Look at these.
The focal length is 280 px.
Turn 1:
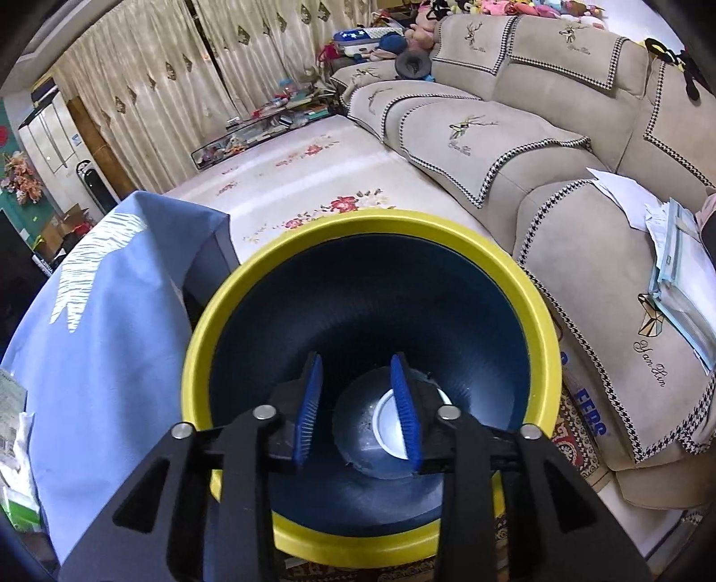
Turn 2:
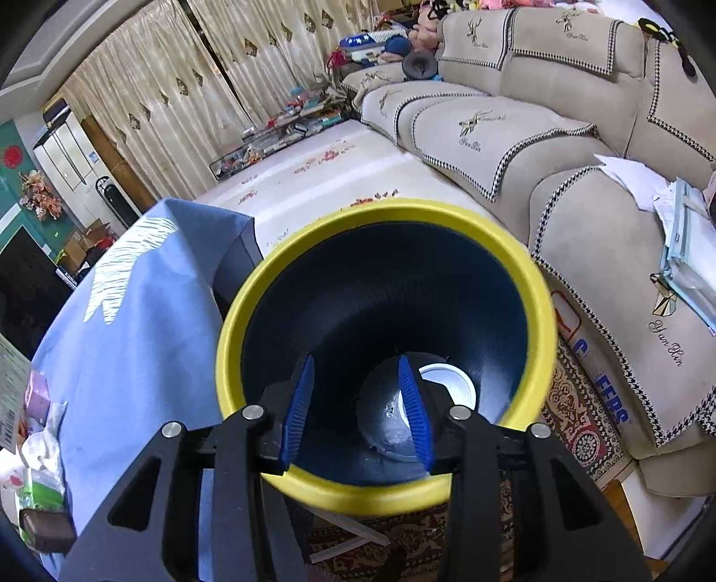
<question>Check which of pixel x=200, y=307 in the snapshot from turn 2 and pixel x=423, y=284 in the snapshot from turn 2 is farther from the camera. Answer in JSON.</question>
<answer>{"answer": "pixel x=423, y=284 in the snapshot from turn 2"}</answer>
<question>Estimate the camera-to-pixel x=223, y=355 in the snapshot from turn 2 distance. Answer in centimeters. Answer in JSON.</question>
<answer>{"answer_cm": 18.6}</answer>
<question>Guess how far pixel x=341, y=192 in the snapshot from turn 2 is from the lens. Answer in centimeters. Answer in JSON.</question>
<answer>{"answer_cm": 122.0}</answer>
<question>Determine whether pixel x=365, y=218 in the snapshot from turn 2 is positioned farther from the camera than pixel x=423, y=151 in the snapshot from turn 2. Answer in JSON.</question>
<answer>{"answer": false}</answer>
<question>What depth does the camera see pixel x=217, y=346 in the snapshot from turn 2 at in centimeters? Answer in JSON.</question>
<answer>{"answer_cm": 20.5}</answer>
